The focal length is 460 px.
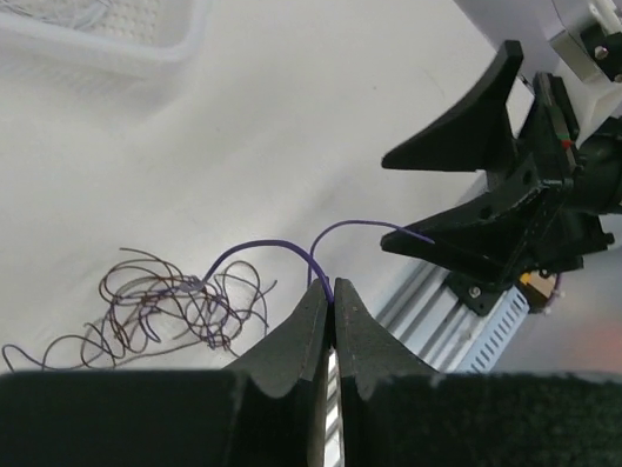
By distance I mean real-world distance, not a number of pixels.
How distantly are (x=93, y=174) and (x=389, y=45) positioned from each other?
0.41 metres

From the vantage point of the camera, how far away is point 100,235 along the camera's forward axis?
44.6 cm

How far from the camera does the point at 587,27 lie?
19.9 centimetres

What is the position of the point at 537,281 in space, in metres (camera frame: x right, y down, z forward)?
(0.300, 0.065, 0.594)

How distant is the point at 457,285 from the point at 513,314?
0.10m

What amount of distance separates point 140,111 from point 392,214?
1.001ft

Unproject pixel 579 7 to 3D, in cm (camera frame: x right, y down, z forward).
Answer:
(12.1, -10.3, 20.1)

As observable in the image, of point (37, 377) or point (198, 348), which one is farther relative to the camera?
point (198, 348)

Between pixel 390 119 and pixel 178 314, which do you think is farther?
pixel 390 119

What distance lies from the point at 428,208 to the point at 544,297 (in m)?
0.20

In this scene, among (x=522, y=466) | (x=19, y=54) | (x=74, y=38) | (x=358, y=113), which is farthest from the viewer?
(x=358, y=113)

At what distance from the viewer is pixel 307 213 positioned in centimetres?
52.0

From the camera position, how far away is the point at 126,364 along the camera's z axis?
427mm

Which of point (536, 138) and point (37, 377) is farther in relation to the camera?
point (536, 138)

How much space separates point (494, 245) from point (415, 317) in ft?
0.93

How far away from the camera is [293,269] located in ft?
1.64

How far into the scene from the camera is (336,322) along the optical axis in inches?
3.98

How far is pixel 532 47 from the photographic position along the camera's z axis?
714mm

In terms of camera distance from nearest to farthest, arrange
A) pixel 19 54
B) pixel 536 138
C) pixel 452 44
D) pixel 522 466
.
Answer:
pixel 522 466 < pixel 536 138 < pixel 19 54 < pixel 452 44

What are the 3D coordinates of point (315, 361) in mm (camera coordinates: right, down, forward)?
(0, 23, 79)

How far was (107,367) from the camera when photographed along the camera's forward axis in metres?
0.42

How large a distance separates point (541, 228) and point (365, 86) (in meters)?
0.39

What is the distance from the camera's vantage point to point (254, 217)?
1.637 ft
